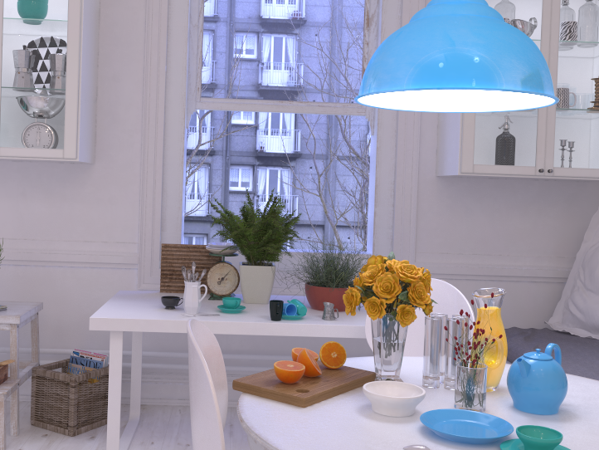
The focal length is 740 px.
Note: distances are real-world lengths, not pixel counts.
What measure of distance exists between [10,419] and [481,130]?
2537mm

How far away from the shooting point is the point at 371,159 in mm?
4078

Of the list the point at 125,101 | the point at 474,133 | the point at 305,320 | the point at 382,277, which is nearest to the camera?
the point at 382,277

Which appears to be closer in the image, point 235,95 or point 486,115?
point 486,115

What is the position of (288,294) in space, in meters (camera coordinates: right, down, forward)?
(-0.06, 0.36, 3.90)

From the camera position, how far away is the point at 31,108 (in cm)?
335

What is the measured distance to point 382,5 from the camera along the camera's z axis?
3896 mm

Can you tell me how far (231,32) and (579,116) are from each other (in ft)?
5.96

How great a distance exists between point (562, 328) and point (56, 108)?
106 inches

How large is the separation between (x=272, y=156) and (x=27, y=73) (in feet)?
13.0

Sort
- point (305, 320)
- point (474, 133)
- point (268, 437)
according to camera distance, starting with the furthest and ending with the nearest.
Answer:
point (474, 133) > point (305, 320) > point (268, 437)

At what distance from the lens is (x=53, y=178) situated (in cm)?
376

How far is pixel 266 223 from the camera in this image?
3.29 meters

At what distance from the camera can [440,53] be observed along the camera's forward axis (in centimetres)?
191

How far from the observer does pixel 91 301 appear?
3813mm

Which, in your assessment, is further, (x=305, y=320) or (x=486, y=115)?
(x=486, y=115)

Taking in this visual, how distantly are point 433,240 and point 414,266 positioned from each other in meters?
2.04

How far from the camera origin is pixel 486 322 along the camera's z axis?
6.51 feet

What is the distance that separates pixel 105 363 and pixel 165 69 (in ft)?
4.98

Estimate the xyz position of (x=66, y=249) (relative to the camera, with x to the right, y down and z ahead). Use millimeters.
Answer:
(-1212, 128, 3777)

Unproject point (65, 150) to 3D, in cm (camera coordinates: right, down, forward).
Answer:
(-110, -35, 337)

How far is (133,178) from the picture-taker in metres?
3.80

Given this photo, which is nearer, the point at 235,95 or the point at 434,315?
the point at 434,315
